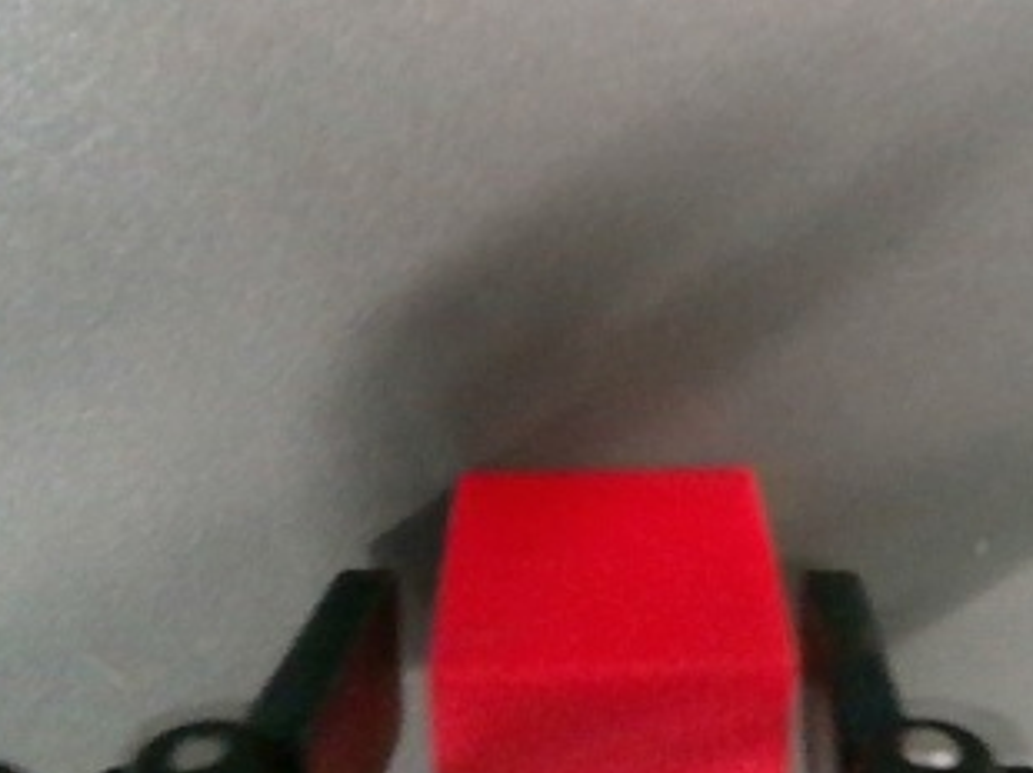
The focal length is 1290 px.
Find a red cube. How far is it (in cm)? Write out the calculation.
Location: (614, 644)
Edges: (435, 708), (791, 696)
Apparent size = √((791 - 435)² + (708 - 696)²) = 356 px
Physical size ≈ 3.6 cm
Distance = focal length · physical size / apparent size = 1290 · 3.6 / 356 = 13.0 cm
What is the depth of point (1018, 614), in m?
0.166
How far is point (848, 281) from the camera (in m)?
0.150
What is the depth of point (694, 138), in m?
0.143
